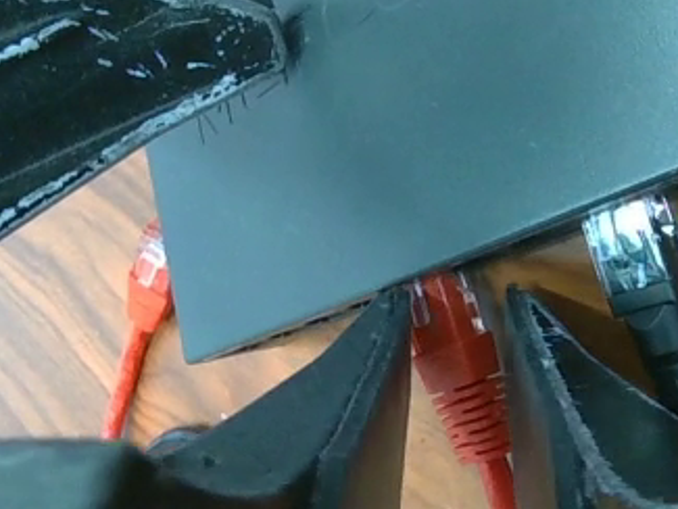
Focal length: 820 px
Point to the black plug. (643,257)
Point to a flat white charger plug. no flat white charger plug in this image
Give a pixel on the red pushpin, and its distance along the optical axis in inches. not in frame
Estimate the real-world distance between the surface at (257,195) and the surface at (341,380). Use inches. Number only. 3.0
